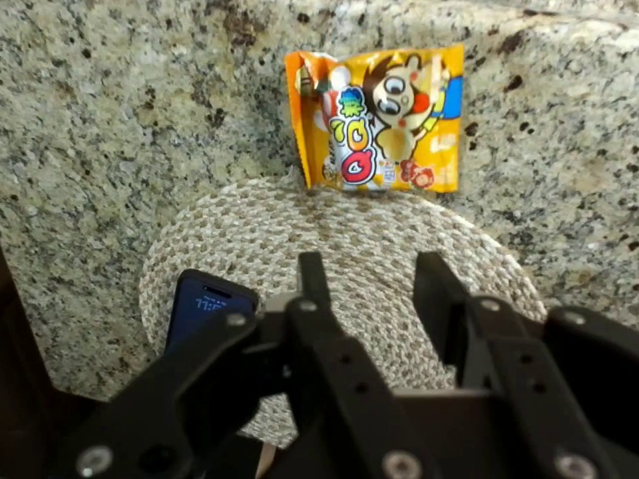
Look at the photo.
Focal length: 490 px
Query: please estimate depth for pixel (211, 270)
Result: The camera is 431 mm from pixel (211, 270).
Query: Measure the straight-line distance from the small flat orange-yellow sachet @ (381, 123) to the round beige woven mat @ (248, 226).
Result: Around 146 mm, point to point.
Query: Is the round beige woven mat @ (248, 226) out past 550 mm from the camera?
Result: Nope
Query: I need to know which of pixel (223, 168) and the small flat orange-yellow sachet @ (381, 123) is farther from the camera.
Result: It's pixel (223, 168).
Query: I'd like the distance from the camera to pixel (209, 25).
Result: About 311 mm from the camera.
Query: How far is pixel (227, 207) located from pixel (166, 217)?
Result: Close to 61 mm.
Query: How far away does pixel (13, 388) sit from the point where this was shot?
Result: Depth: 1534 mm.
Query: What's nearer the camera in this picture, pixel (227, 207) or pixel (36, 430)?
Result: It looks like pixel (227, 207) is nearer.
